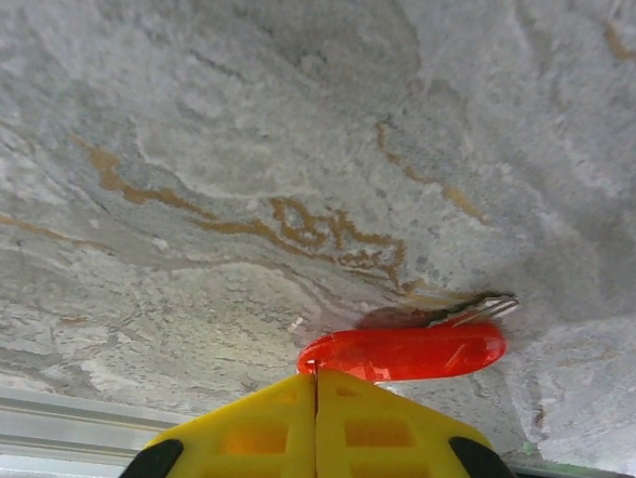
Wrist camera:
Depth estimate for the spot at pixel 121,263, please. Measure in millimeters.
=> 74 mm
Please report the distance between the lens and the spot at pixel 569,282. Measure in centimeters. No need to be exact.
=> 9 cm
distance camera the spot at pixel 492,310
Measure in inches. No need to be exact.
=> 4 in
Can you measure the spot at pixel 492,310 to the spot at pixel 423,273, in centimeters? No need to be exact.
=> 2 cm
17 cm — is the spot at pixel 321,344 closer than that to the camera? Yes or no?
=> Yes
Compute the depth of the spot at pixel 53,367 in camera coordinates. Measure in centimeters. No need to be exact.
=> 10 cm
